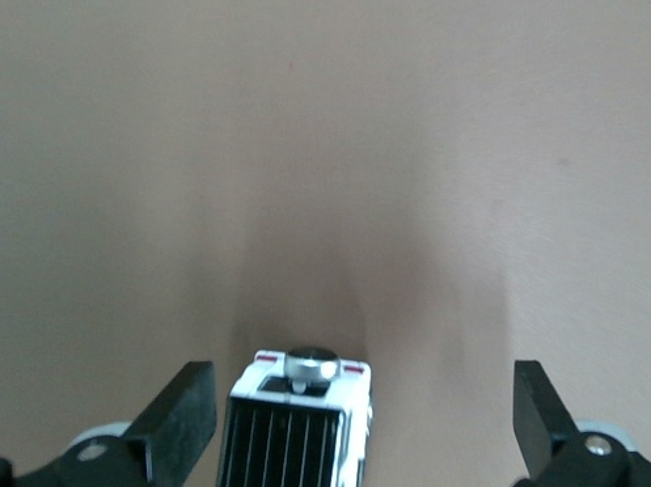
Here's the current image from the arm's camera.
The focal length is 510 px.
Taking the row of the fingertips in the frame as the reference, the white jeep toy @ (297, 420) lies below it.
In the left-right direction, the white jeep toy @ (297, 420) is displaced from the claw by 2.3 cm left.
